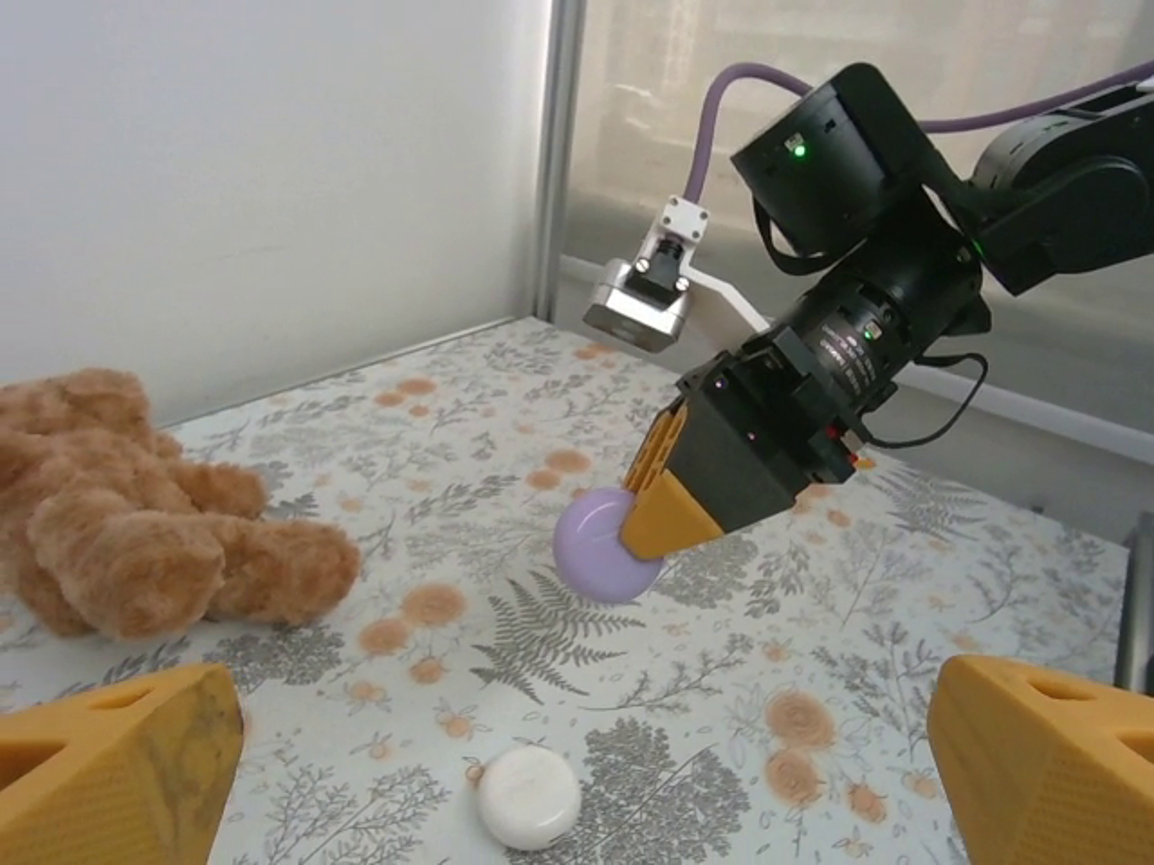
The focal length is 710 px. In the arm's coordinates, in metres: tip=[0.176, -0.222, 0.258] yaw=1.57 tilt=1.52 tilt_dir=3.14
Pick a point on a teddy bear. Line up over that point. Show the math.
Teddy bear: at (146, 523)
Going straight down, the gripper lands: below the picture
Offset right in the picture ≈ -0.199 m
Offset up in the picture ≈ 0.212 m
Picture right, in the arm's axes = (cos(yaw), sin(yaw)) = (cos(1.57), sin(1.57)) = (0.001, 1.000)
Picture up, in the arm's axes = (-sin(yaw), cos(yaw)) = (-1.000, 0.001)
Move = offset right · picture right + offset up · picture up = -0.199 · (0.001, 1.000) + 0.212 · (-1.000, 0.001) = (-0.212, -0.199) m
New position = tip + move = (0.176, -0.222) + (-0.212, -0.199) = (-0.036, -0.421) m
Distance to move = √((-0.212)² + (-0.199)²) = 0.291 m
Lined up before moving (within 0.02 m)? 0.291 ≥ 0.02, so no
